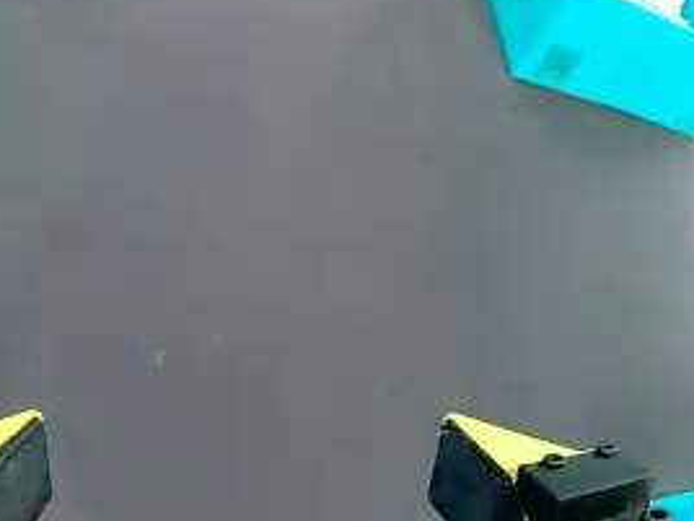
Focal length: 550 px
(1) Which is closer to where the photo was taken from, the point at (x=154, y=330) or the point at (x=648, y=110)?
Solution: Of the point at (x=154, y=330) and the point at (x=648, y=110), the one in front from the camera's view is the point at (x=154, y=330).
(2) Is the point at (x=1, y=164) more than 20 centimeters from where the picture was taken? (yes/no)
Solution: Yes.
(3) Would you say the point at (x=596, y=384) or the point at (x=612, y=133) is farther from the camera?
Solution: Measured from the camera, the farther of the point at (x=596, y=384) and the point at (x=612, y=133) is the point at (x=612, y=133).
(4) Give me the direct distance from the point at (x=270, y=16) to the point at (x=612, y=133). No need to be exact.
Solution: The 3D distance between the point at (x=270, y=16) and the point at (x=612, y=133) comes to 38 centimeters.
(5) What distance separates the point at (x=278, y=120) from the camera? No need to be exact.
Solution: In this image, the depth of the point at (x=278, y=120) is roughly 43 centimeters.
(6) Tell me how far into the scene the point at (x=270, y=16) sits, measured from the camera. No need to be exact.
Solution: The range from the camera to the point at (x=270, y=16) is 48 centimeters.
